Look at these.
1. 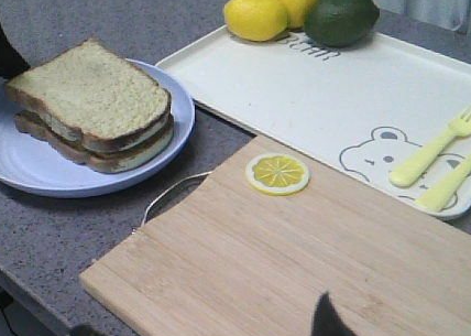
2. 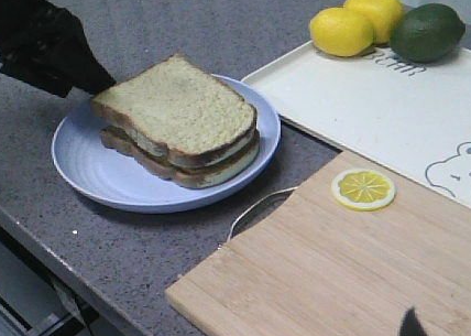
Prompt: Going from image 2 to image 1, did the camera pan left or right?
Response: right

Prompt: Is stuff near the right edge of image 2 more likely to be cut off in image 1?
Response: no

